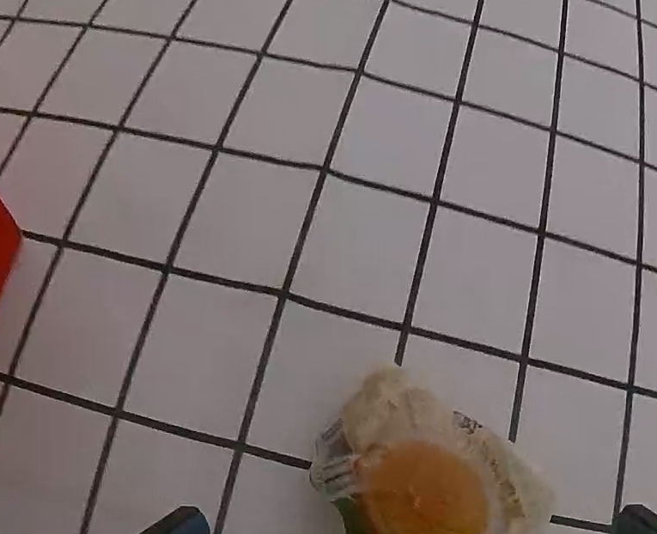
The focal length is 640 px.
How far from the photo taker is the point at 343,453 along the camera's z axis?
0.150m

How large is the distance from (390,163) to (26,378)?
132 mm

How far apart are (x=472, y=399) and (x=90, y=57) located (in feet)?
0.605

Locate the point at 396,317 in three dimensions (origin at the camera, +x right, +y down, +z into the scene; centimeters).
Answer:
(2.0, 1.5, 18.7)

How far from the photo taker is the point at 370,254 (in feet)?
0.642

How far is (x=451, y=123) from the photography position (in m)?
0.221

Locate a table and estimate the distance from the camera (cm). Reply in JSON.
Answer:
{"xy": [506, 148], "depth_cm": 21.8}

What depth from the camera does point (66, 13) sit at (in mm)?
236

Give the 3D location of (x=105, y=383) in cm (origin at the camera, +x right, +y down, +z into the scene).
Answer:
(-6.4, 3.1, 17.3)

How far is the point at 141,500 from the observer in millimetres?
160

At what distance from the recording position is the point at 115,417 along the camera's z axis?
0.170 meters

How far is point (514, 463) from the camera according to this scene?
14.4cm

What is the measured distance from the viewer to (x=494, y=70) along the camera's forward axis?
234 millimetres

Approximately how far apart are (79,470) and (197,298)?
2.37 inches

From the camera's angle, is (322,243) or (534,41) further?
(534,41)

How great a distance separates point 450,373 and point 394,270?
0.036 m

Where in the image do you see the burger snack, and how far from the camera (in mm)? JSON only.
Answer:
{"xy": [434, 524], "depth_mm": 132}

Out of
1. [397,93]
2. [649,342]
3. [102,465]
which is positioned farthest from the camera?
[397,93]

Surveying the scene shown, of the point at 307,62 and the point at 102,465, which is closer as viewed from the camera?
the point at 102,465
